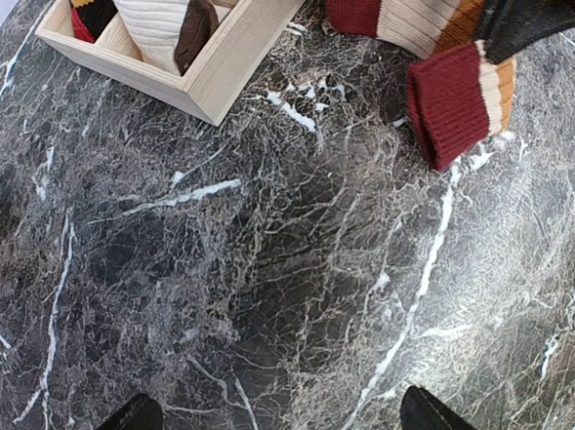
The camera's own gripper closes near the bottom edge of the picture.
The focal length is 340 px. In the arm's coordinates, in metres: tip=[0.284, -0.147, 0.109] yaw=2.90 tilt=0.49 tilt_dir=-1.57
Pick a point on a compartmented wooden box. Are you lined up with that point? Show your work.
Compartmented wooden box: pixel (206, 92)
Going straight down, the gripper lands at: (303, 337)
Gap right in the picture ≈ -0.046 m
Gap up in the picture ≈ 0.135 m
Picture right, in the arm's axes = (cos(yaw), sin(yaw)) = (cos(2.90), sin(2.90)) = (-0.971, 0.239)
Picture up, in the arm's axes = (-sin(yaw), cos(yaw)) = (-0.239, -0.971)
Move = gap right × picture right + gap up × picture up = -0.046 × (-0.971, 0.239) + 0.135 × (-0.239, -0.971) = (0.012, -0.142) m
Goal = tip + move = (0.284, -0.147) + (0.012, -0.142) = (0.296, -0.289) m
Distance to move = √(0.012² + (-0.142)²) = 0.143 m
Lined up (within 0.02 m)? 0.143 ≥ 0.02, so no
